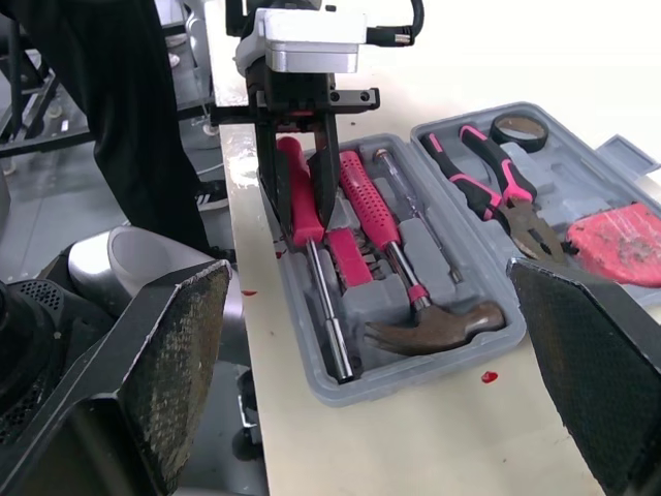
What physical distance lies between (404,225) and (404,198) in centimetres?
3.3

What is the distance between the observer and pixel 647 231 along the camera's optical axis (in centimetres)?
24.8

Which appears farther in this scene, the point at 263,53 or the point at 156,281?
the point at 263,53

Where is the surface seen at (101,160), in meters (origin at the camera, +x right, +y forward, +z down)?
(-0.478, 0.838, -0.186)

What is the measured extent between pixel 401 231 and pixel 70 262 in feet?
0.909

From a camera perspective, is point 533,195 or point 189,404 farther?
point 533,195

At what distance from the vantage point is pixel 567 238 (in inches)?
10.17

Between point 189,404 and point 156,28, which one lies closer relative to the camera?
point 189,404

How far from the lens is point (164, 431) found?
0.064m

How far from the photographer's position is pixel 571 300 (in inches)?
2.95

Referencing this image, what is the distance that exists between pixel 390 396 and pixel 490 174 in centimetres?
19.0

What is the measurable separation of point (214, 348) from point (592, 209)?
281mm

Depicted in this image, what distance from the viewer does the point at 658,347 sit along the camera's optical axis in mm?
60

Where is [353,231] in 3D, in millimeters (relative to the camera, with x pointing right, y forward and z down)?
(16, 274, -12)

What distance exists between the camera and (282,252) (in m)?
0.262

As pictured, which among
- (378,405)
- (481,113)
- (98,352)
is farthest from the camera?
(481,113)

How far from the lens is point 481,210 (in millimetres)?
273

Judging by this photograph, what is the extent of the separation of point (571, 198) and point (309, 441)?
23.9 cm

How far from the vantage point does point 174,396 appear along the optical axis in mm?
68

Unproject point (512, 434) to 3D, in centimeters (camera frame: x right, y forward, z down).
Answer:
(9.1, 19.9, 9.2)

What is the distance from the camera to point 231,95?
44.5 centimetres

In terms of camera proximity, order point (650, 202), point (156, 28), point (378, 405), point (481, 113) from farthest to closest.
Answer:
point (156, 28), point (481, 113), point (650, 202), point (378, 405)

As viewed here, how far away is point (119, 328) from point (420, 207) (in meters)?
0.245
